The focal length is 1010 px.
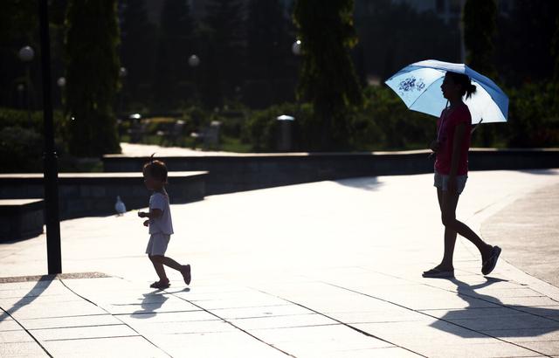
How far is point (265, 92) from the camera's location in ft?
235

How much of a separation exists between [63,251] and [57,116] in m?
22.4

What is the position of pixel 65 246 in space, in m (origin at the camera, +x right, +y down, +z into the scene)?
(-2.63, 0.83, 12.42)

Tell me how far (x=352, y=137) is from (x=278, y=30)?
5328 centimetres

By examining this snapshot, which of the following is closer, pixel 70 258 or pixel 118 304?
pixel 118 304

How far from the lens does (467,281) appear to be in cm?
869

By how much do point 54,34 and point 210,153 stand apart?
38.7 m

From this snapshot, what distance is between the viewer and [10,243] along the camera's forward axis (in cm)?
1324

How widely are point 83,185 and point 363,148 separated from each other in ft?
38.9

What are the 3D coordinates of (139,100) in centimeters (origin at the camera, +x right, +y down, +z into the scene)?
(-1060, -591, 7669)

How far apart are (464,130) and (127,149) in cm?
2381

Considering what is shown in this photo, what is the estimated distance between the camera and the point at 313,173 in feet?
71.9

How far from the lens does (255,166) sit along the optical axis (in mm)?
21938

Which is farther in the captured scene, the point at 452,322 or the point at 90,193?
the point at 90,193

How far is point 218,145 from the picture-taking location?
31766 millimetres

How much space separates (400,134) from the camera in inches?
1134

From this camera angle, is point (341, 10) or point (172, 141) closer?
point (341, 10)

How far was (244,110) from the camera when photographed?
177 ft

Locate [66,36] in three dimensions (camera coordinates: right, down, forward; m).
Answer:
(-5.88, -3.95, 28.05)

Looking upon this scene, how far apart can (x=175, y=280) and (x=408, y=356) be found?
3.76 meters

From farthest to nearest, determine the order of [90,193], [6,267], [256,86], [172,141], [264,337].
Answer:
1. [256,86]
2. [172,141]
3. [90,193]
4. [6,267]
5. [264,337]

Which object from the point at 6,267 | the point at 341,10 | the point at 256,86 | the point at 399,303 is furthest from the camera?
the point at 256,86

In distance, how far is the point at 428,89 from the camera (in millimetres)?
9961
